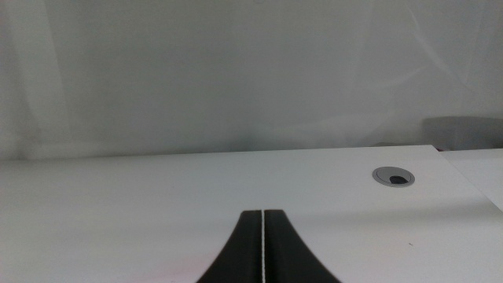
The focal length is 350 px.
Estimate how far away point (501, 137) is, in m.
0.671
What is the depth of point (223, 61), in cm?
55.1
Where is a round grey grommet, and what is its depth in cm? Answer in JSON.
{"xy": [395, 177], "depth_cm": 51.0}
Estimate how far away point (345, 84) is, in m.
0.591
